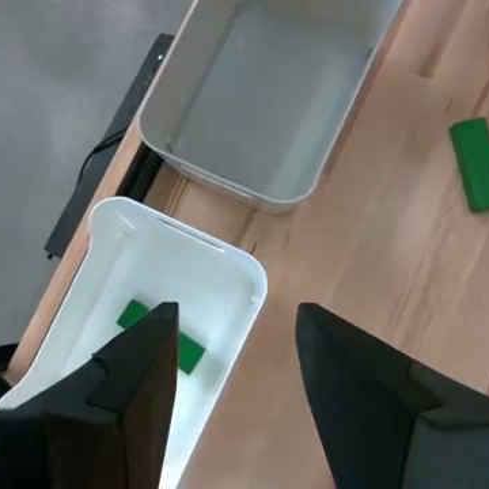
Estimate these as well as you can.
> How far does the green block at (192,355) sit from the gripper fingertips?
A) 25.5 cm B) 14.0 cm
A
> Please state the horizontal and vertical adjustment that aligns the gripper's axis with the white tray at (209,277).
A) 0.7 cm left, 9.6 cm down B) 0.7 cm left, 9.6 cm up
A
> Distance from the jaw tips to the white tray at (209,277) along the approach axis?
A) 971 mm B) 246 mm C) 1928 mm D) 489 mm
B
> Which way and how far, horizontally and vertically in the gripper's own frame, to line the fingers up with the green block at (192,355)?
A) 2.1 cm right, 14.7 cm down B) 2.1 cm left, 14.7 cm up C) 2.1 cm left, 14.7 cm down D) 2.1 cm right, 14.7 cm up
C
